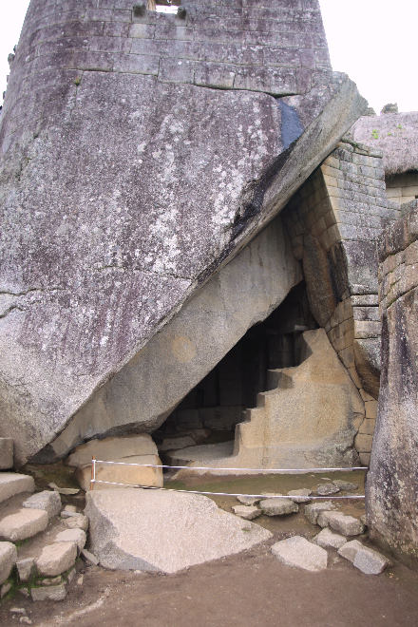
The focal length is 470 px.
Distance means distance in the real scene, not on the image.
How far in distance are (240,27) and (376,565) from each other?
4938 mm

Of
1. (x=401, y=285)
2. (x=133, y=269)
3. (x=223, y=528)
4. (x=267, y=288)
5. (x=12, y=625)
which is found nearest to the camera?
(x=12, y=625)

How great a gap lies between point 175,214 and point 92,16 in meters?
2.39

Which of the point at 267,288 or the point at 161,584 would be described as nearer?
the point at 161,584

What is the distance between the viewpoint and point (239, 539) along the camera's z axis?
3.15 meters

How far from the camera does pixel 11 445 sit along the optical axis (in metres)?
3.60

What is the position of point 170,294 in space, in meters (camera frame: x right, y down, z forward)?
(-0.31, -0.15, 3.79)

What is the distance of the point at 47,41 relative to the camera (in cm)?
467

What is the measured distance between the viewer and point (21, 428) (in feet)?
11.8

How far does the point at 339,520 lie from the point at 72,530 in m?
1.79

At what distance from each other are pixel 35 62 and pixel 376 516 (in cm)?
494

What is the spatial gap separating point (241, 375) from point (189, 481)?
416cm

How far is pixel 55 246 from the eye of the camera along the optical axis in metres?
3.86

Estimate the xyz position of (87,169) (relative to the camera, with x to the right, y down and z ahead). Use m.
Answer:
(-1.07, -1.28, 4.15)

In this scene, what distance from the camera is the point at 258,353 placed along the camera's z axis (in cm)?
784

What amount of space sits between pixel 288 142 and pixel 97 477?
11.4ft

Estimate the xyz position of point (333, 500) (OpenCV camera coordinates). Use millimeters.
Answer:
(1060, 1584, 3971)

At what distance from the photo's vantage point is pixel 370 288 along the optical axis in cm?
509

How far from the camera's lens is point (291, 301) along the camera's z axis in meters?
6.64

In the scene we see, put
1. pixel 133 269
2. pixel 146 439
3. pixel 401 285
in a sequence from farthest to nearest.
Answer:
pixel 146 439, pixel 133 269, pixel 401 285

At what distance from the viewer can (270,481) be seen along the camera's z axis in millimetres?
4578

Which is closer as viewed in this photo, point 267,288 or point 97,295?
point 97,295

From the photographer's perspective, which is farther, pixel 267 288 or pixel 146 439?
pixel 267 288
